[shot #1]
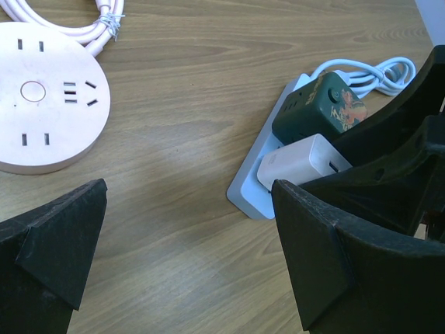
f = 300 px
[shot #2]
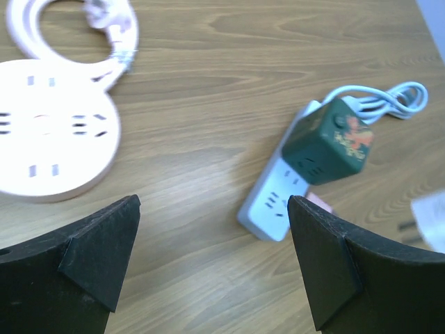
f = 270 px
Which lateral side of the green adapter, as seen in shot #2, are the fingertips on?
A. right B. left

B.

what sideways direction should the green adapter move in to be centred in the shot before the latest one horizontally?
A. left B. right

A.

